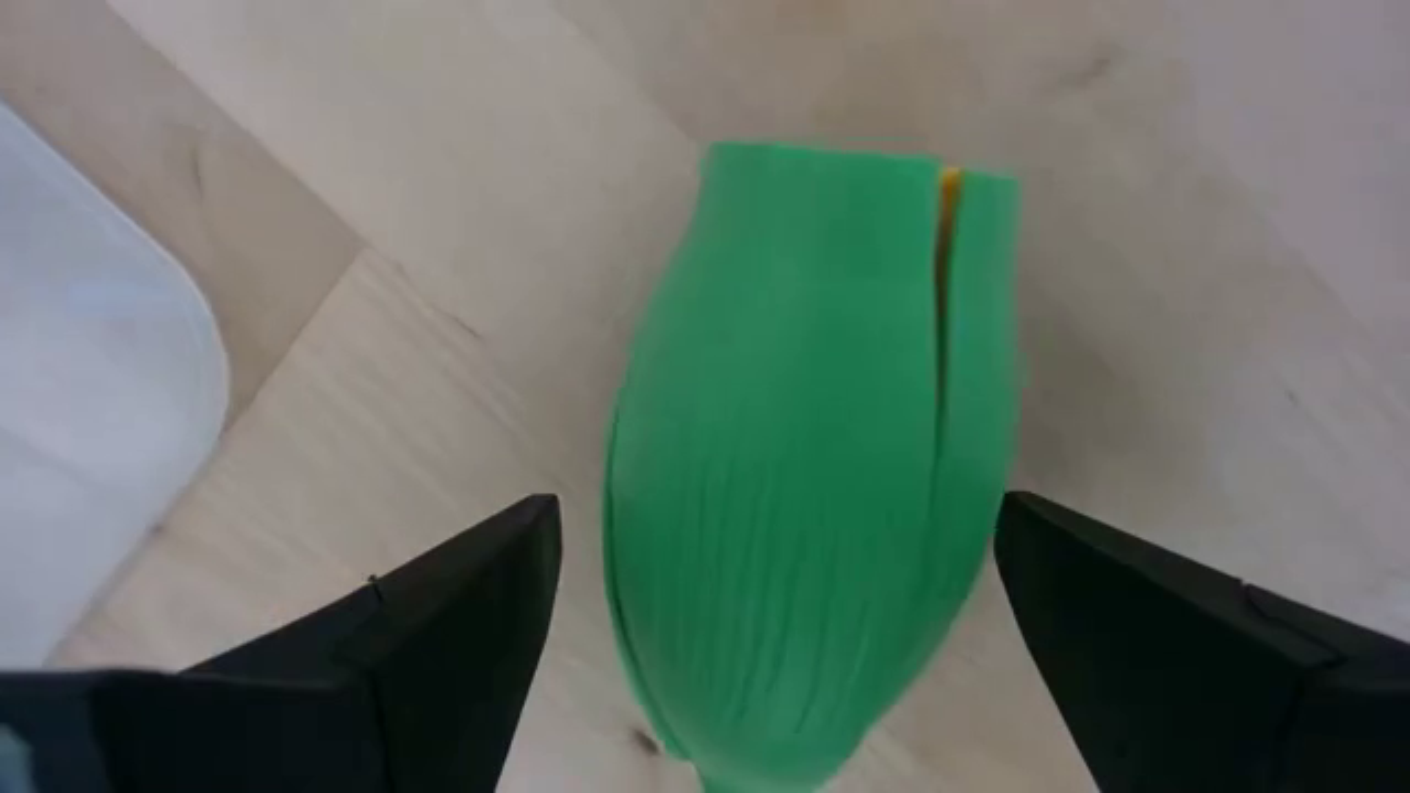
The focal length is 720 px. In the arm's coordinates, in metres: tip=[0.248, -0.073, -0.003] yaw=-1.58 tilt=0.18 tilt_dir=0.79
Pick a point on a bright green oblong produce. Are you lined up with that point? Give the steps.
Bright green oblong produce: pixel (809, 443)
Where the gripper would land: (777, 519)
Offset right in the picture ≈ 0.004 m
Offset up in the picture ≈ 0.020 m
Picture right, in the arm's axes = (cos(yaw), sin(yaw)) = (cos(-1.58), sin(-1.58)) = (-0.009, -1.000)
Picture up, in the arm's axes = (-sin(yaw), cos(yaw)) = (1.000, -0.009)
Move = offset right * picture right + offset up * picture up = 0.004 * (-0.009, -1.000) + 0.020 * (1.000, -0.009) = (0.020, -0.004) m
Target = tip + move = (0.248, -0.073) + (0.020, -0.004) = (0.268, -0.077) m
Distance to move = sqrt(0.020^2 + (-0.004)^2) = 0.02040 m
Lined up (within 0.02 m)? 0.02040 >= 0.02, so no
